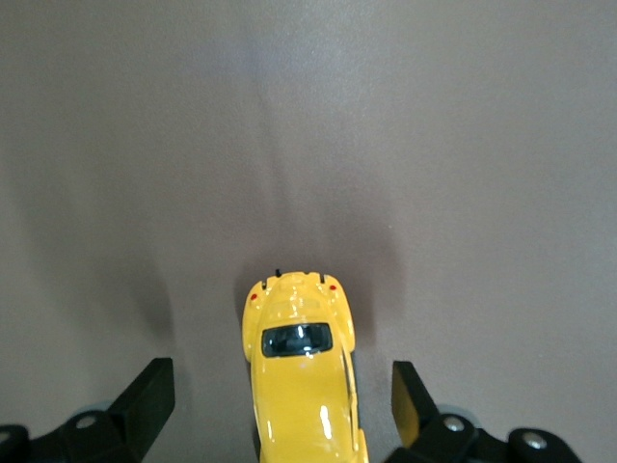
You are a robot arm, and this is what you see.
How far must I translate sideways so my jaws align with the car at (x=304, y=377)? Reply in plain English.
The arm's lateral step to align the jaws with the car at (x=304, y=377) is 0.8 cm right.
